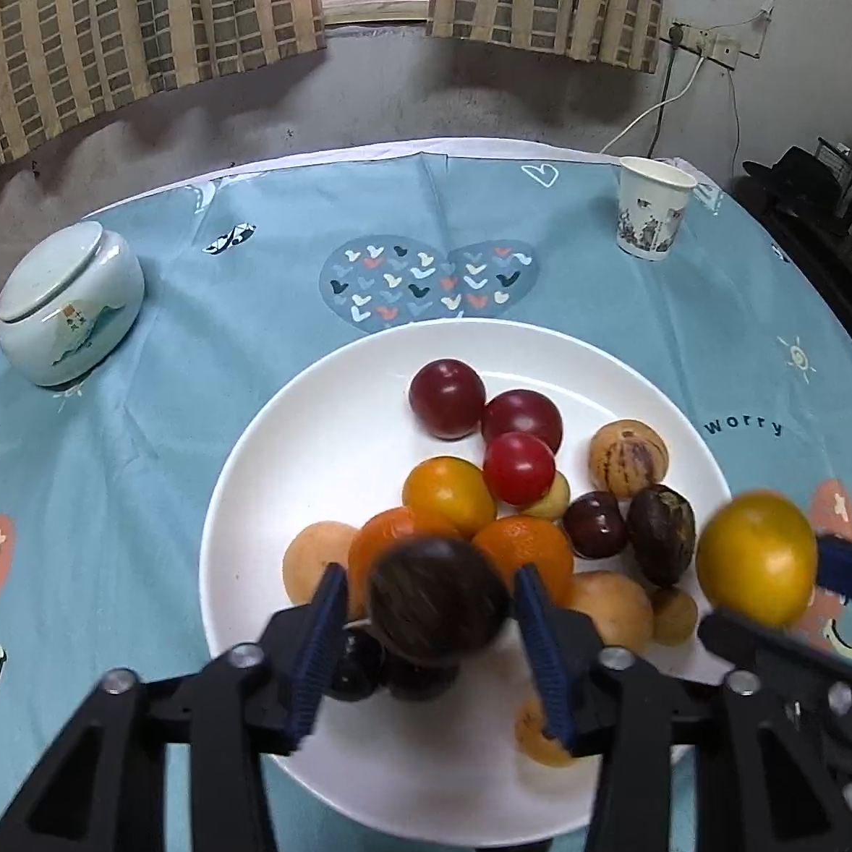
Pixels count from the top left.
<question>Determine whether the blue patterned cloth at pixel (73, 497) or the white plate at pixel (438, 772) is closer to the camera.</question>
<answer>It's the white plate.</answer>
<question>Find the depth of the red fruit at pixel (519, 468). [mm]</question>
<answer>It's about 176 mm away.</answer>
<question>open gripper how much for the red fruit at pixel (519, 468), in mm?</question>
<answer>About 30 mm.</answer>
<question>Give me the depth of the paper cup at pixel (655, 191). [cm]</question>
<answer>About 27.6 cm.</answer>
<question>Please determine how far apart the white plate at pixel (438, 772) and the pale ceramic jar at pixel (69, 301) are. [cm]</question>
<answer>Just about 34.7 cm.</answer>
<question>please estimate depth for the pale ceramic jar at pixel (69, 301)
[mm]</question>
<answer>Maybe 212 mm.</answer>
